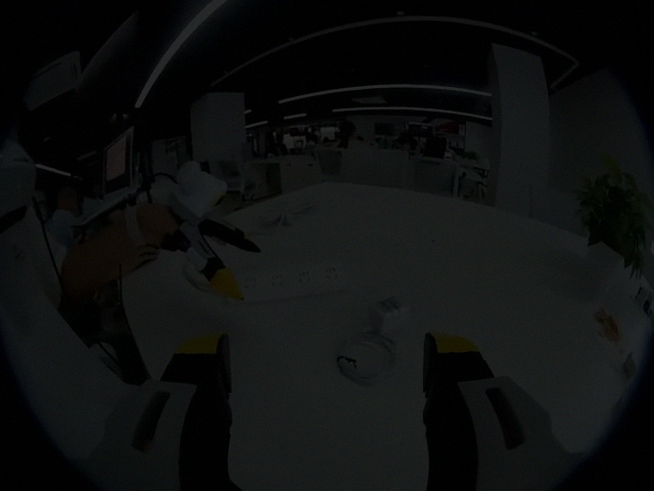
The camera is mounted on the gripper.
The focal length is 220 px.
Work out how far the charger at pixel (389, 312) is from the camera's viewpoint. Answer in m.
0.253
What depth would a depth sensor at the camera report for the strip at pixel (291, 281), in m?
0.342
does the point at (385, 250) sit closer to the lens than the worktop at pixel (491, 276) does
No
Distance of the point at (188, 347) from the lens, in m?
0.081
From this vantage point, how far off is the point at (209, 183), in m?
0.262
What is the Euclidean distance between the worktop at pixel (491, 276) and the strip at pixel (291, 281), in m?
0.396
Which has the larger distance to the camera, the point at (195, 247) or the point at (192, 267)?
point at (192, 267)
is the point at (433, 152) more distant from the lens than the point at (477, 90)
No
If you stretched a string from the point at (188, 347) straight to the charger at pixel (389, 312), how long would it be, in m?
0.229
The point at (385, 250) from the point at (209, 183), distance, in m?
0.379
